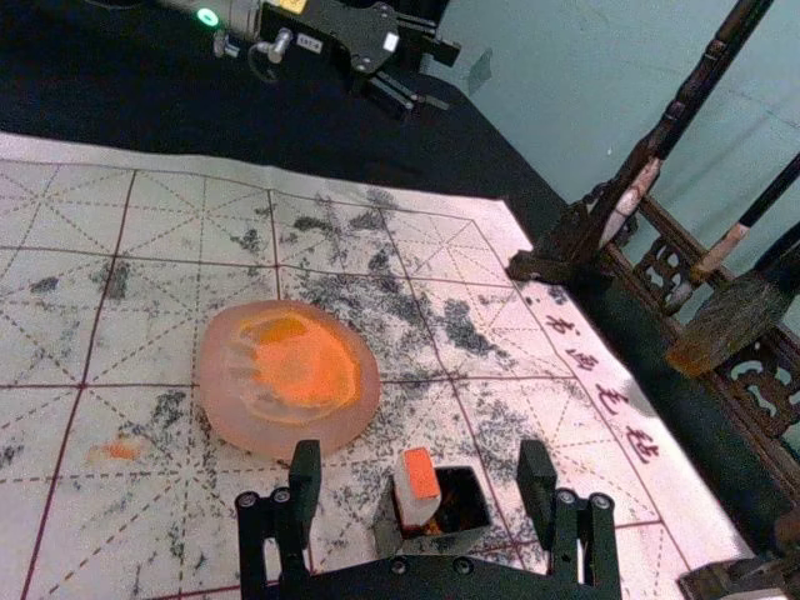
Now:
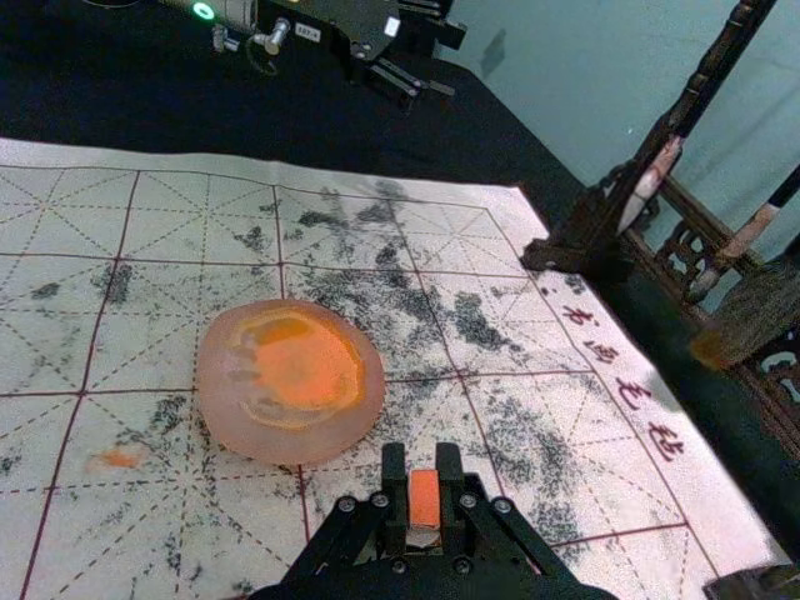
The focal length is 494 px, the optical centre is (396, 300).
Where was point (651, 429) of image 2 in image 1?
[629, 433]
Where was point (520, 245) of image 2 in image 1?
[506, 256]
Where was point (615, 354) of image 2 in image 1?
[595, 362]
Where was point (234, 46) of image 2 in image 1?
[234, 53]
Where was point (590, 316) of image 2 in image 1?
[572, 326]
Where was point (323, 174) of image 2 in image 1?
[316, 181]
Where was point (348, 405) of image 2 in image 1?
[344, 404]
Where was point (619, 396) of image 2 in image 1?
[599, 402]
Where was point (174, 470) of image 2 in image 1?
[176, 463]
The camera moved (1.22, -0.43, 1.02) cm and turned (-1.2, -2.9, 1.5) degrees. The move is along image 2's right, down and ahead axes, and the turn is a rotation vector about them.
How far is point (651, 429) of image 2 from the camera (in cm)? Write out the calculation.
Same point in image 1: (629, 433)
Lens distortion: small
With the camera's turn undone = (629, 433) rotated by (1.2, 2.9, -1.5) degrees = (662, 419)
Parallax in x = 662 − 651 = 11 px
Pixels from centre = 662 − 396 = 266 px
Depth = (focal length × move right − pixels from centre × move ahead) ÷ parallax = (494 × 1.22 − 266 × 1.02) ÷ 11 = (602.68 − 271.32) ÷ 11 = 331.36 ÷ 11 = 30.1 cm
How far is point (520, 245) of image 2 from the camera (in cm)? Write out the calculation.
Same point in image 1: (506, 256)
Lens distortion: small
With the camera's turn undone = (506, 256) rotated by (1.2, 2.9, -1.5) degrees = (531, 242)
Parallax in x = 531 − 520 = 11 px
Pixels from centre = 531 − 396 = 135 px
Depth = (focal length × move right − pixels from centre × move ahead) ÷ parallax = (494 × 1.22 − 135 × 1.02) ÷ 11 = (602.68 − 137.7) ÷ 11 = 464.98 ÷ 11 = 42.3 cm
